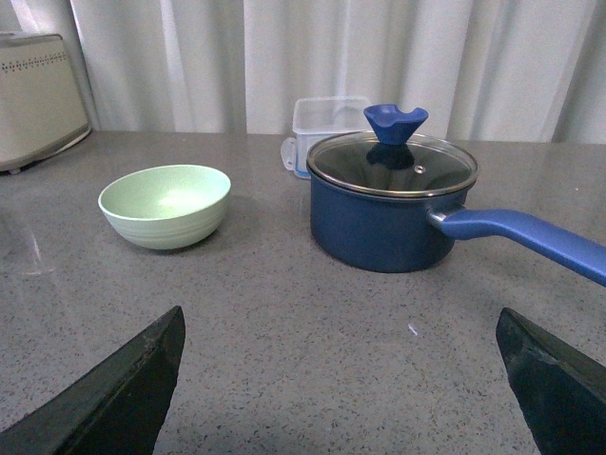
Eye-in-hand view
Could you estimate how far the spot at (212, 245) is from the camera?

0.402 m

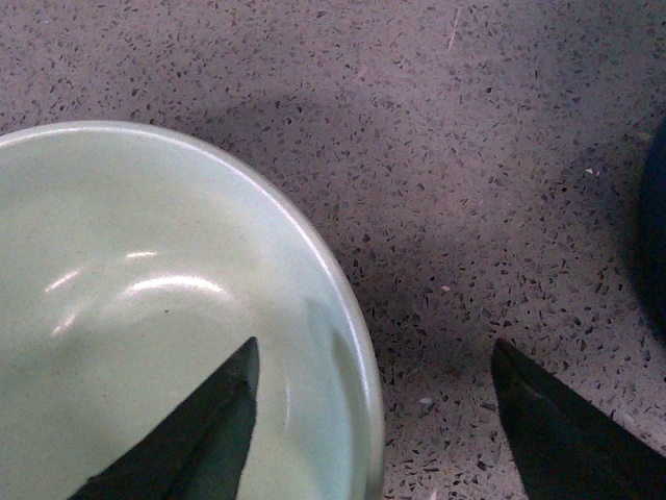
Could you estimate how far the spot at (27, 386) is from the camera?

0.119 m

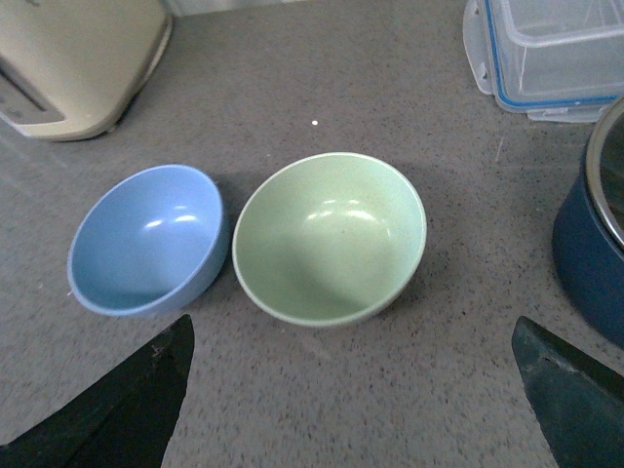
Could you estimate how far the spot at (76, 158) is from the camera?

0.464 m

